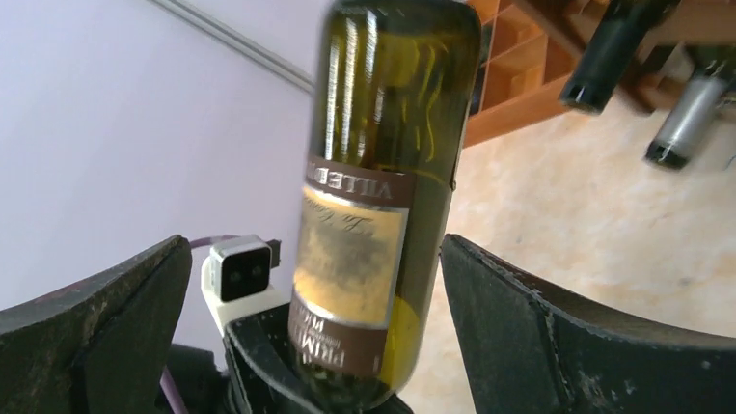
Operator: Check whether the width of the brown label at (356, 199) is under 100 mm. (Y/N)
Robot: Y
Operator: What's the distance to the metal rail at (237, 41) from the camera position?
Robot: 916 mm
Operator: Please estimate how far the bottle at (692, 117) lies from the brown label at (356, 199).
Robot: 303 mm
